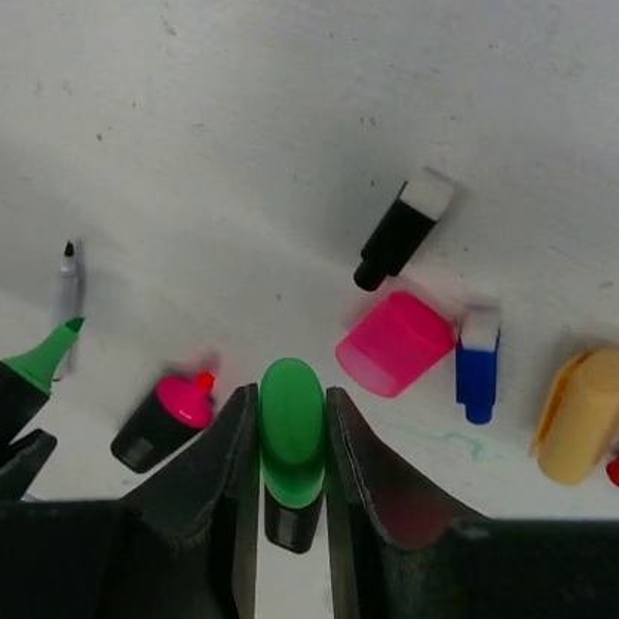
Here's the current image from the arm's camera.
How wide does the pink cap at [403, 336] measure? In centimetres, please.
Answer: 3.4 cm
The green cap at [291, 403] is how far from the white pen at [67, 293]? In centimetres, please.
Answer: 14.9 cm
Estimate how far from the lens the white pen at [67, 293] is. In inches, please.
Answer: 9.6 in
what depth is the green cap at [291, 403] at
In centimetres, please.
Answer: 13.1 cm
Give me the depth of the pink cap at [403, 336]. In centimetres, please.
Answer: 17.6 cm
